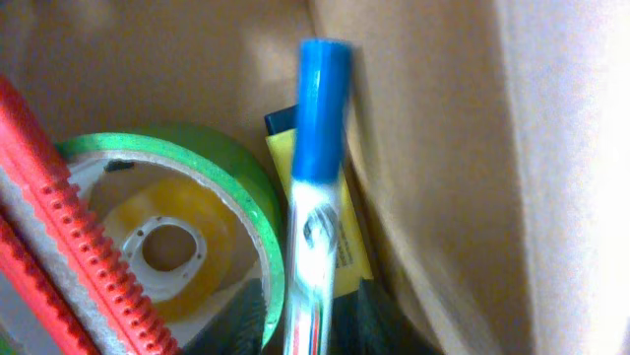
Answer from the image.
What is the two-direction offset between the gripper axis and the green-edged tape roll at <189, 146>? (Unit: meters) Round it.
0.04 m left and 0.04 m up
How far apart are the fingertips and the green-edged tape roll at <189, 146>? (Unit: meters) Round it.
around 0.06 m
